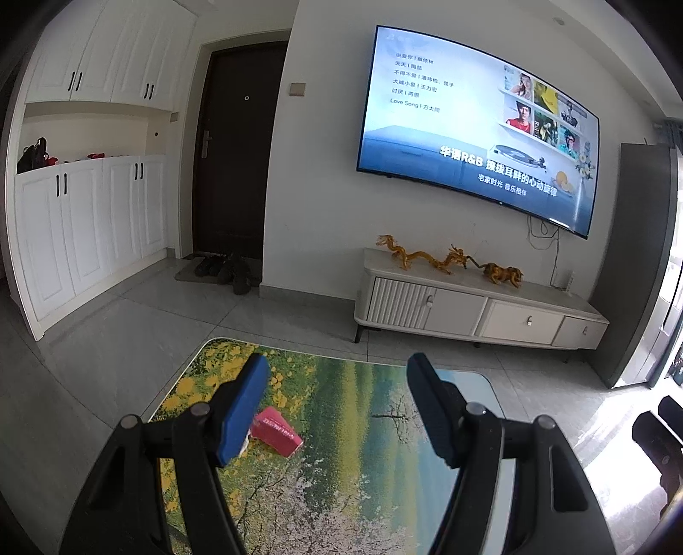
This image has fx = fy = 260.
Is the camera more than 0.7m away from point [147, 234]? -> Yes.
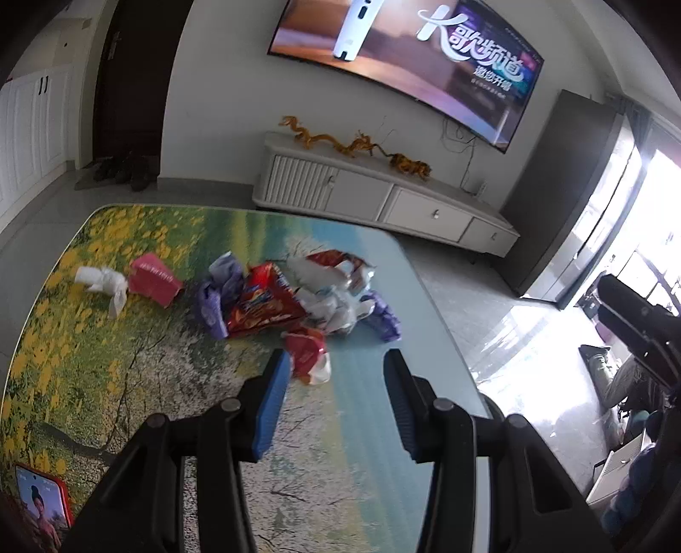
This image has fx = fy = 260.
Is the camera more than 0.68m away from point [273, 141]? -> Yes.
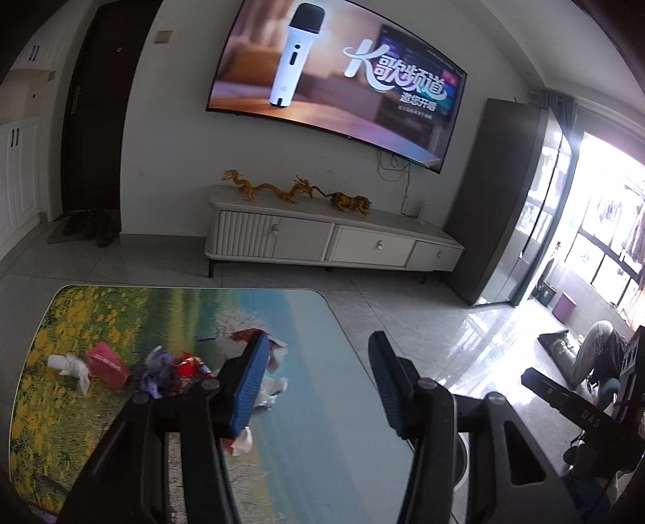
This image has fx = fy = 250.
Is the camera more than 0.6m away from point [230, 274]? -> Yes.
